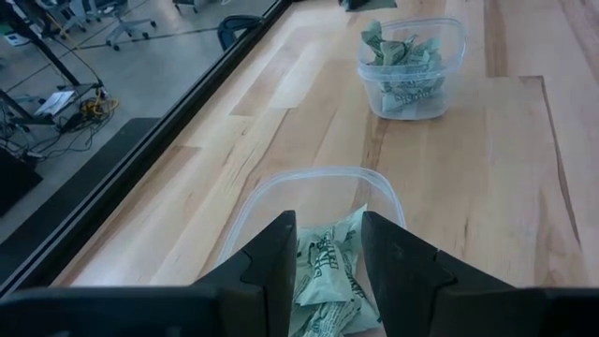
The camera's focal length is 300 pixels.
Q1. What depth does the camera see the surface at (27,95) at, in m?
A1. 2.855 meters

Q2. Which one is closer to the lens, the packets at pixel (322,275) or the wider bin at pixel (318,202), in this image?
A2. The packets

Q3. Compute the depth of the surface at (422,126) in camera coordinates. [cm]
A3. 25.8 centimeters

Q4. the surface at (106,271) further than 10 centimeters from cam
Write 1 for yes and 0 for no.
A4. 1

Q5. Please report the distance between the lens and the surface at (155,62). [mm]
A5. 2956 millimeters

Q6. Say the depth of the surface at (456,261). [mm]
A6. 69 millimeters

